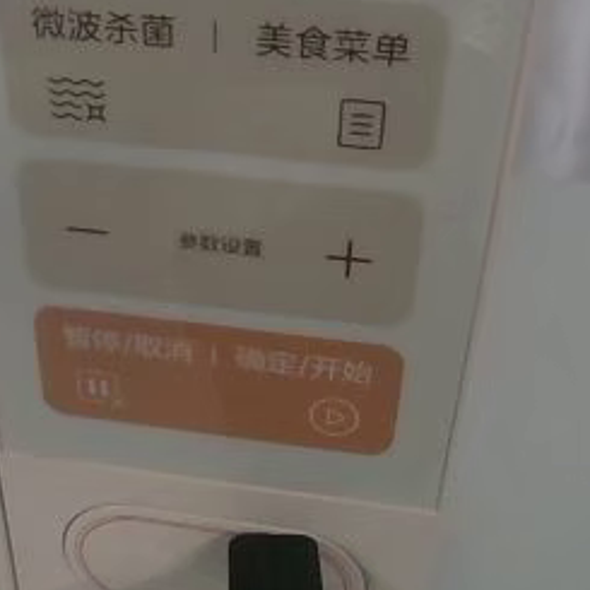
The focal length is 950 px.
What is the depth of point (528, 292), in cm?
32.2
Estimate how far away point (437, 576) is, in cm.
22.5
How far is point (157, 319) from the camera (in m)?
0.146
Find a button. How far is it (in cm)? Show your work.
Location: (174, 237)
Opposite edges: (25, 220), (415, 262)
Size in pixels = √((415 − 25)² + (262 − 220)²) = 392 px
Real size ≈ 5.7 cm
Distance from the camera = focal length × real size / size in pixels = 950 × 5.7 / 392 = 13.8 cm
